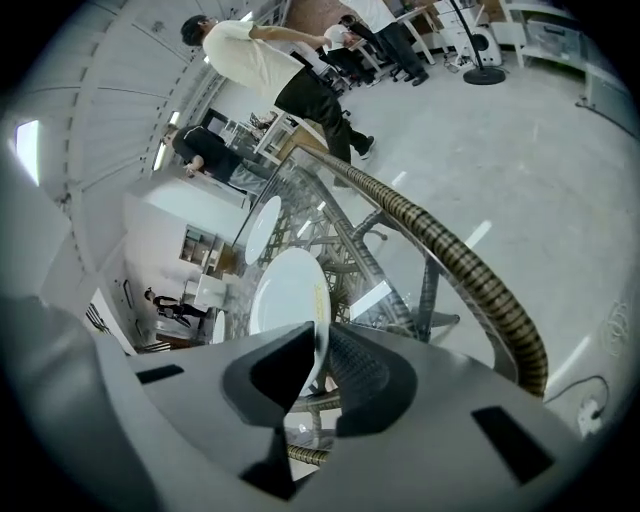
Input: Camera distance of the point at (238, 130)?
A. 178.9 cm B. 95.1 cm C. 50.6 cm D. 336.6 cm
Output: D. 336.6 cm
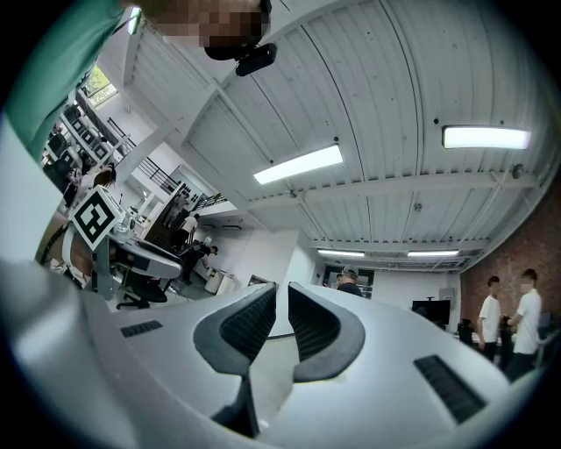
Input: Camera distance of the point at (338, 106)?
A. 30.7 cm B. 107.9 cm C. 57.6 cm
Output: B. 107.9 cm
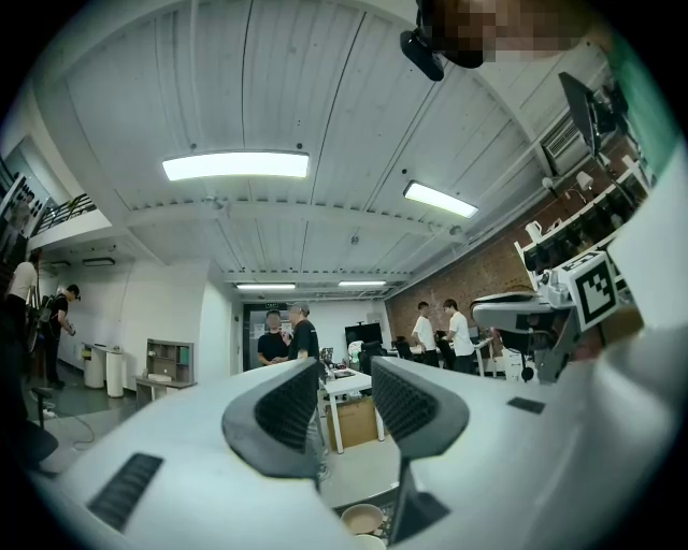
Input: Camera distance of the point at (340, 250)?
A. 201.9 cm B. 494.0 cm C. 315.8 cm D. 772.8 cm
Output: C. 315.8 cm
